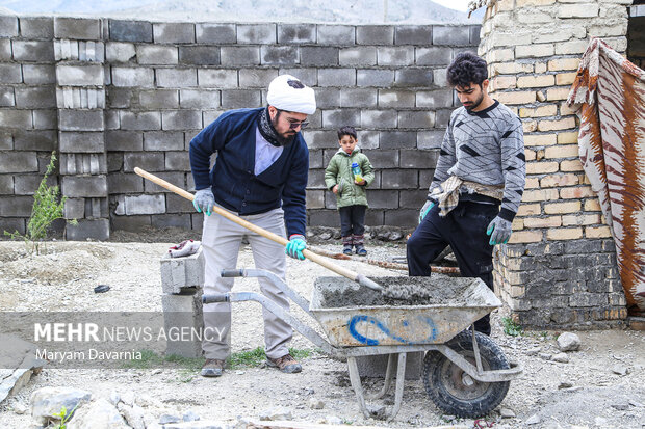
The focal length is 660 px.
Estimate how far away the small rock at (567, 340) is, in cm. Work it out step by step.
Opposite edges: (556, 342), (581, 342)
Physical span ≈ 17.6 cm
Span in pixels = 581 - 556 = 25 px
Distance from the camera = focal length · physical span / span in pixels = 660 · 17.6 / 25 = 464.6 cm
